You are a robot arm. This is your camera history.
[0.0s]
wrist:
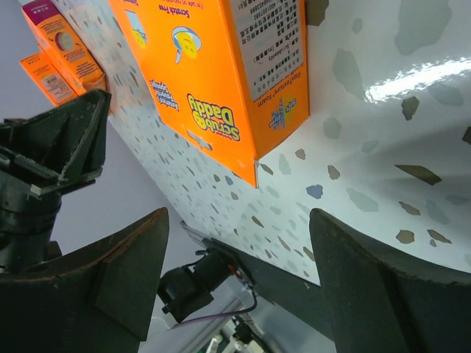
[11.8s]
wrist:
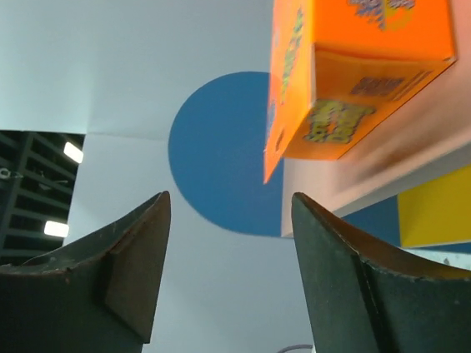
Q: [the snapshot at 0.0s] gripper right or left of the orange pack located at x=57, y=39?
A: right
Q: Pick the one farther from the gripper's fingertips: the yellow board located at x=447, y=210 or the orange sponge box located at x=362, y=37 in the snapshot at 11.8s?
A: yellow board
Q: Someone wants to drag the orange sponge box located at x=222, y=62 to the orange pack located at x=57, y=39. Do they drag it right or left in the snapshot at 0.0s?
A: left
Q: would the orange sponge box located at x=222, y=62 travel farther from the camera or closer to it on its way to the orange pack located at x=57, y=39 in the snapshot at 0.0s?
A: farther
